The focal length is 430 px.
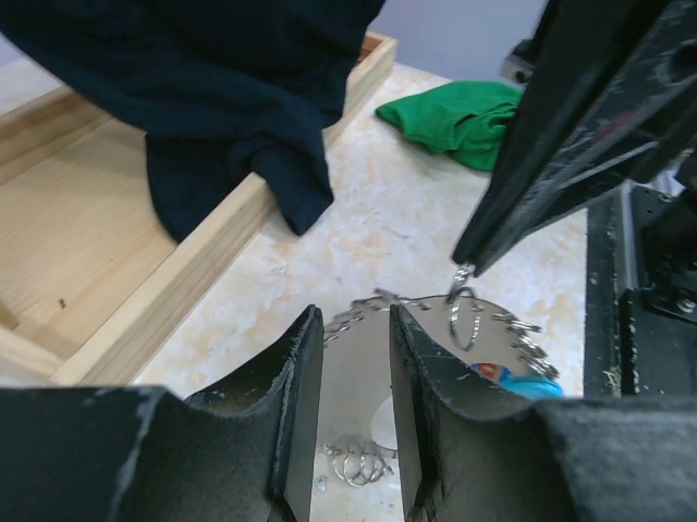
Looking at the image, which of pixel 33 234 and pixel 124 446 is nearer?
pixel 124 446

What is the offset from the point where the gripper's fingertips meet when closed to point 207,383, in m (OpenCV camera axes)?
(-0.103, 0.066, 0.146)

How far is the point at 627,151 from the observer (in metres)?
0.144

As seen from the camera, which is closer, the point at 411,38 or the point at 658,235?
the point at 658,235

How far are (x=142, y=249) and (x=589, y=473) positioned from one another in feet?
1.238

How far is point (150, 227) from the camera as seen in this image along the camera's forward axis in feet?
1.209

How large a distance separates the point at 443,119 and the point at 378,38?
7.71 inches

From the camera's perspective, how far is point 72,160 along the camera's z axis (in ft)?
1.338

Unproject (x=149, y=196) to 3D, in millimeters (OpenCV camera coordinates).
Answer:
(-189, -61, 391)

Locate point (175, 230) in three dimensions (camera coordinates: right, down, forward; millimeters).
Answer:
(-151, -27, 359)

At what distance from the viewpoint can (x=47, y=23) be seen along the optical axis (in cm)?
28.6

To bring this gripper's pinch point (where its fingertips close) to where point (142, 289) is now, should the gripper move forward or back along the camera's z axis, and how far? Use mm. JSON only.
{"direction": "forward", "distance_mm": 125}

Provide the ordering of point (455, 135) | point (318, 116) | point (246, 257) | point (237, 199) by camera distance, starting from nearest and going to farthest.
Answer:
point (237, 199) < point (246, 257) < point (318, 116) < point (455, 135)

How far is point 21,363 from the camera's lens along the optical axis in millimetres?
234

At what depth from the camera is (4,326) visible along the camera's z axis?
284 millimetres

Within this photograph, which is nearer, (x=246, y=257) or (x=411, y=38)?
(x=246, y=257)

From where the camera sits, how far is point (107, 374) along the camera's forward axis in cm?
25.6

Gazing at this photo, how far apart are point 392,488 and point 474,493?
0.819ft

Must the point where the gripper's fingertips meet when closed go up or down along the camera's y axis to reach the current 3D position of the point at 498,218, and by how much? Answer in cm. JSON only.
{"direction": "up", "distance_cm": 3.3}

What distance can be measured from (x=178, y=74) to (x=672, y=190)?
568 mm

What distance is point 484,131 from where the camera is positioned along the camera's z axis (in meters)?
0.464

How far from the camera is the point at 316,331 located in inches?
4.68

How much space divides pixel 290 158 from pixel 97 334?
20.2 centimetres

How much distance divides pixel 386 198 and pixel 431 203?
0.162 feet

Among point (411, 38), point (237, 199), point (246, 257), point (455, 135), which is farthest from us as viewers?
point (411, 38)

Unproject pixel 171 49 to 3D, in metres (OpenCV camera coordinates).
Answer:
(-0.153, -0.178, 0.352)

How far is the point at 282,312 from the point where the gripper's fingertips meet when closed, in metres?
0.201
